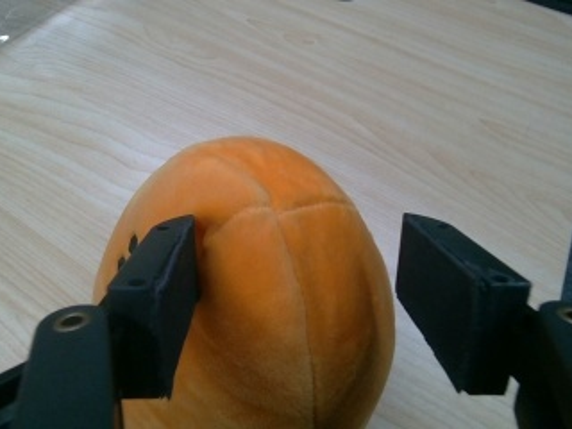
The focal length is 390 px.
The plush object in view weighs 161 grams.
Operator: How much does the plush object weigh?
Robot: 161 grams
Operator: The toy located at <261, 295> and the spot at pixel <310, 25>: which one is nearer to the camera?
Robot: toy located at <261, 295>
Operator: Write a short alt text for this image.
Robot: A black gripper is positioned around a soft orange plush object on a light wood-grain surface.
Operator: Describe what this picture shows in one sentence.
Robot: Two black gripper fingers sit on either side of a rounded orange plush object with visible seams, above a pale wood-grain surface.
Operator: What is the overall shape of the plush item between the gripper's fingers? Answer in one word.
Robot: Rounded
